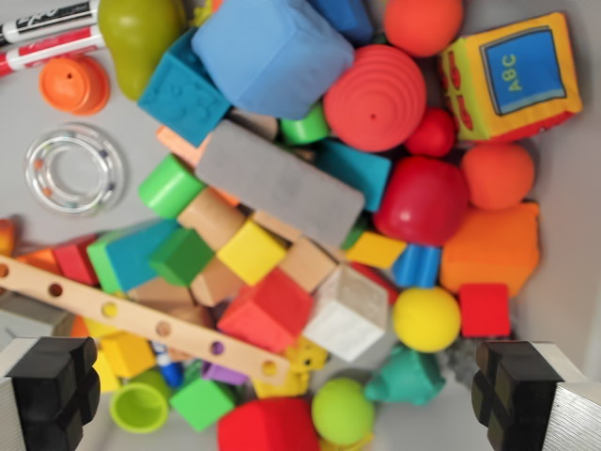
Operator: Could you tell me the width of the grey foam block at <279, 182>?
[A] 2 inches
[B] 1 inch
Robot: A
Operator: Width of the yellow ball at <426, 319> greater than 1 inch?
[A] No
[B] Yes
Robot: B
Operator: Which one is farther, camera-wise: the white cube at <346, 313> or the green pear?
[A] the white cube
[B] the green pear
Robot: A
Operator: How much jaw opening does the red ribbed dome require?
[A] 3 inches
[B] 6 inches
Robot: A
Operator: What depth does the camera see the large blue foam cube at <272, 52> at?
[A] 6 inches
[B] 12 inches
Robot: B
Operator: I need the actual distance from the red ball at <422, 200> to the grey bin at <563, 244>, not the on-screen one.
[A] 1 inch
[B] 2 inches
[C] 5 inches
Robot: C
